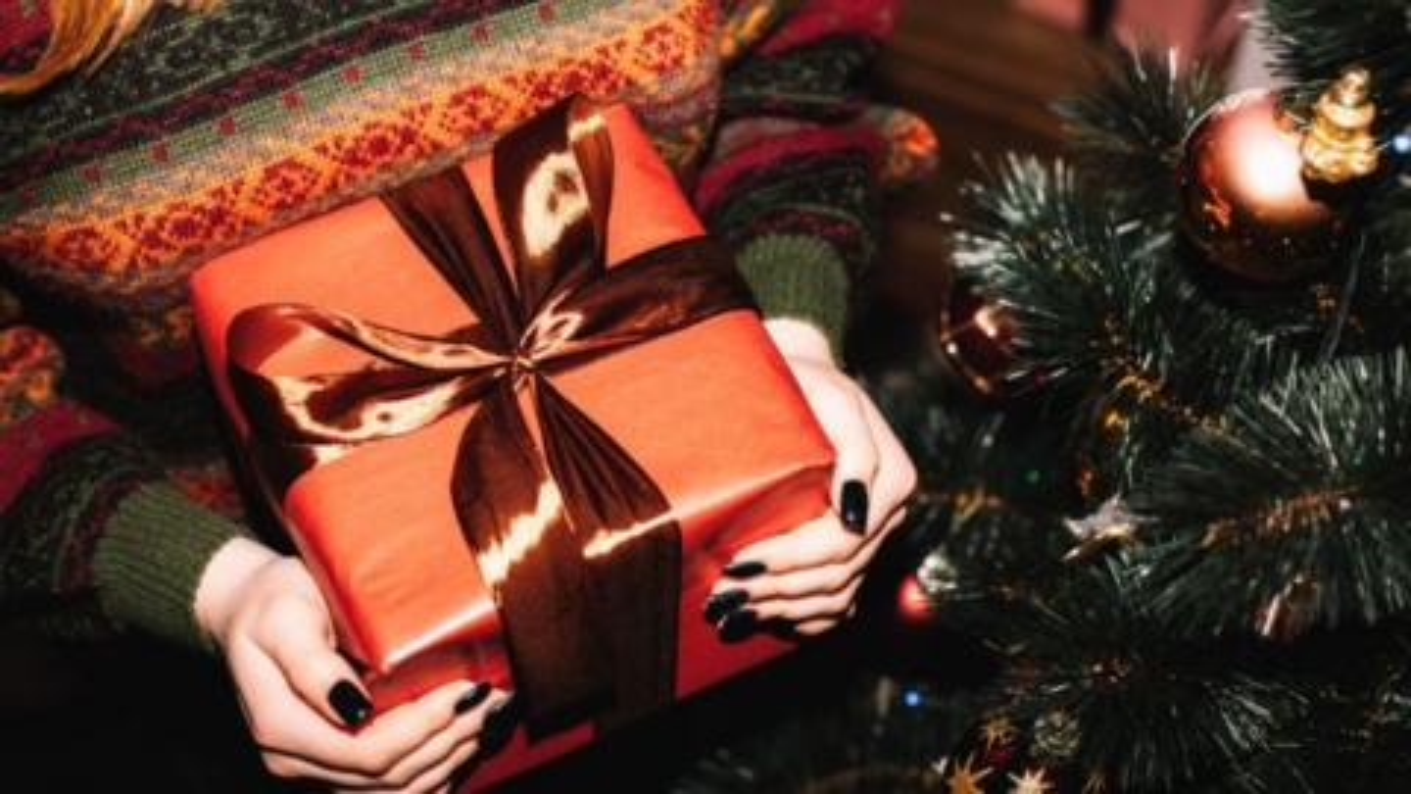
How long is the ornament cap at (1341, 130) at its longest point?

47 millimeters

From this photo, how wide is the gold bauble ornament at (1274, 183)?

79 millimeters

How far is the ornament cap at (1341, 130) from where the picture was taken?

854 millimeters

